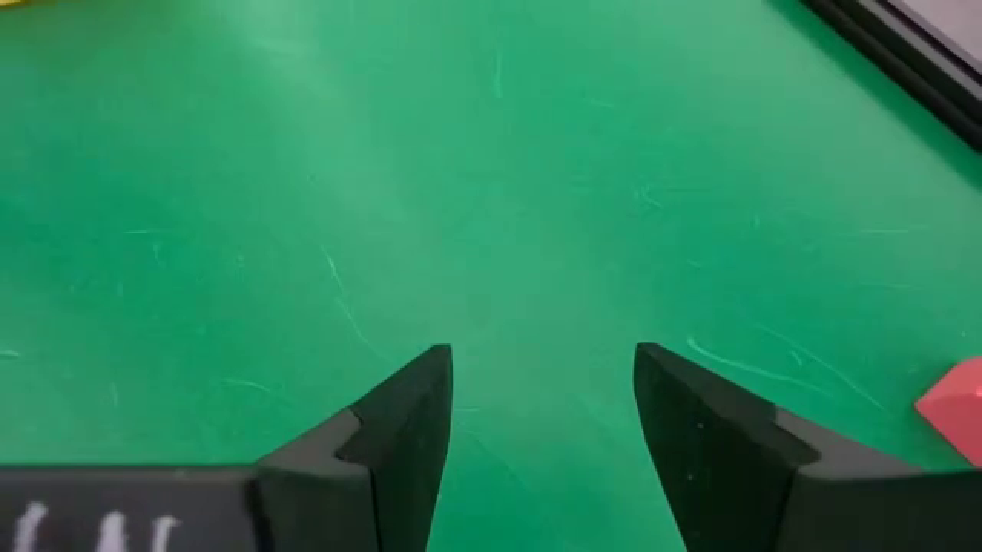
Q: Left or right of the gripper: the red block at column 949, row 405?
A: right
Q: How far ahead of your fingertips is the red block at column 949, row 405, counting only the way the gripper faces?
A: 5.8 centimetres
